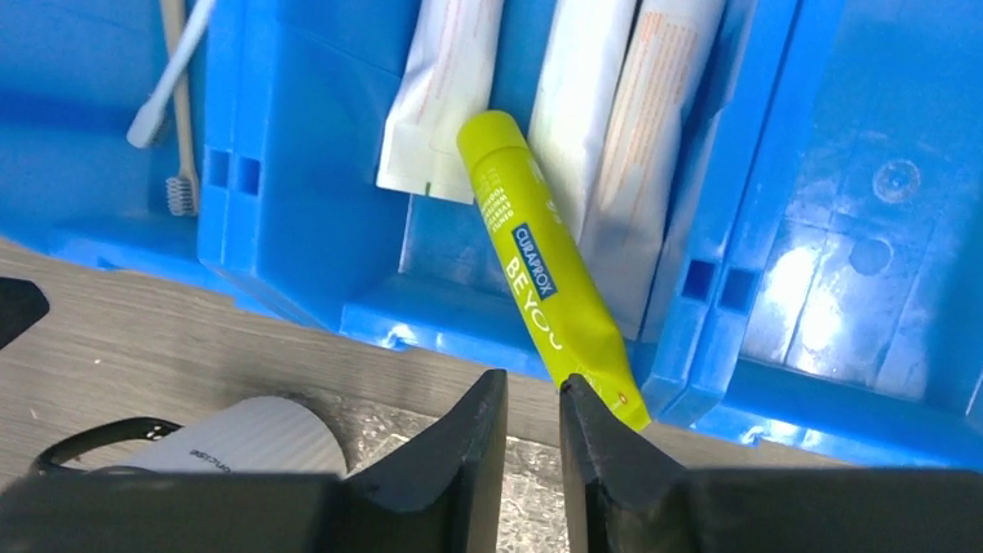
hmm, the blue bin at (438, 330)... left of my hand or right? left
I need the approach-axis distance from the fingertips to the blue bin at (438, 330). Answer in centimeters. 6.5 cm
